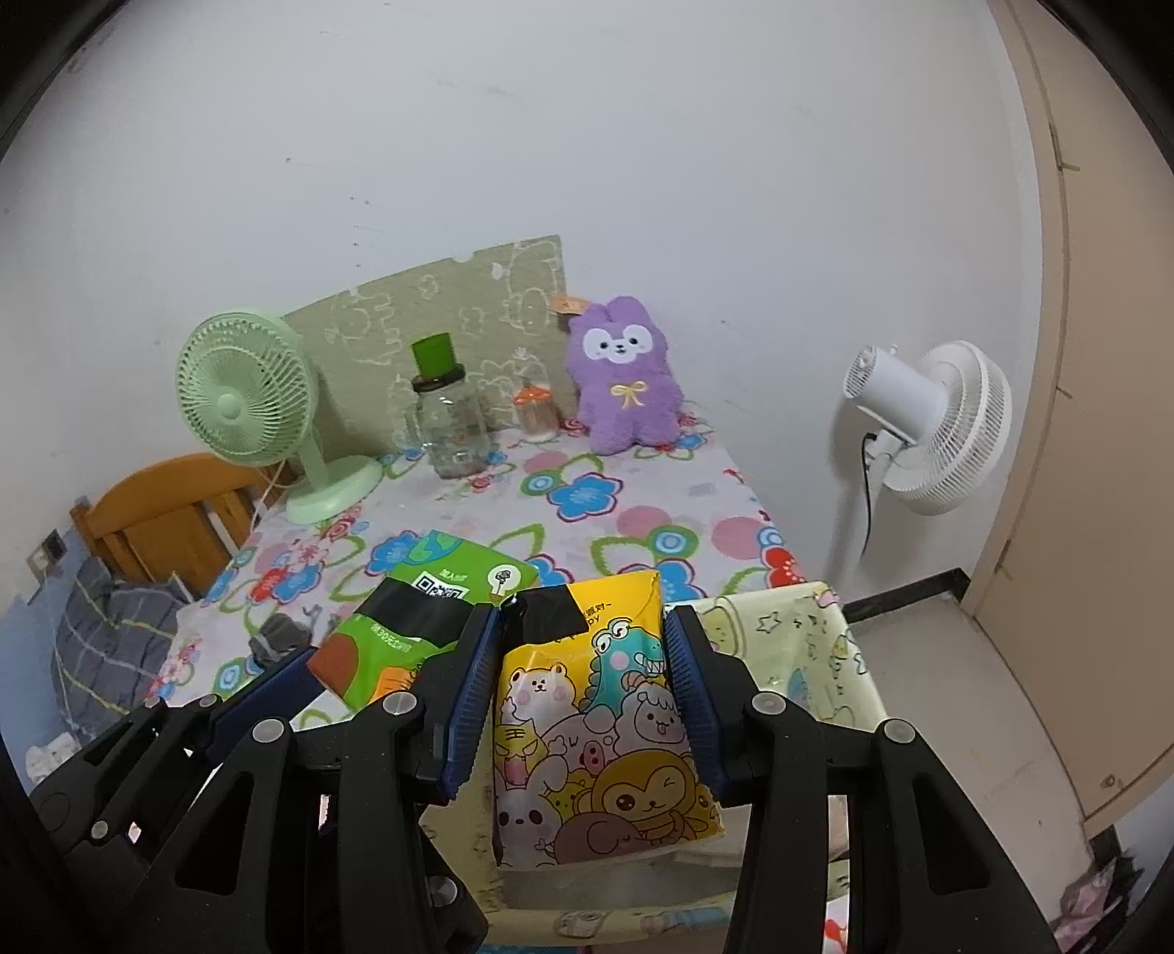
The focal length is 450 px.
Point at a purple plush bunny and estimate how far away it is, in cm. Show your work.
Position in the image: (617, 356)
Edge pixels: (578, 387), (667, 364)
Span in the image = sqrt((667 - 578)**2 + (387 - 364)**2) = 92 px
Actual span ~ 12.0 cm
Depth = focal length * actual span / span in the image = 450 * 12.0 / 92 = 58.7 cm
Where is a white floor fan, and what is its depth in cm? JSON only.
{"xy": [943, 409], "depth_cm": 49.6}
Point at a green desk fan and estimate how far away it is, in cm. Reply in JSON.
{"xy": [246, 382], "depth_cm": 40.7}
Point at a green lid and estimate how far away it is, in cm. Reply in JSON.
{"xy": [434, 352], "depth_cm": 51.3}
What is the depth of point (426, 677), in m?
0.087
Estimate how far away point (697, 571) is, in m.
0.375
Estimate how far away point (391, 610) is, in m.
0.134
